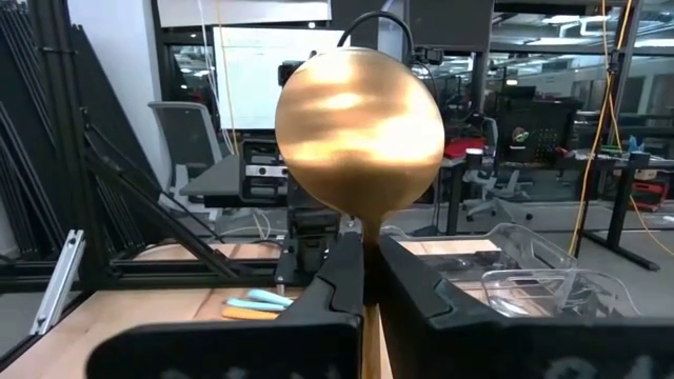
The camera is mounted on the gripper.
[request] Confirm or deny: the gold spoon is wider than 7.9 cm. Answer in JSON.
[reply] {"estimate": false}
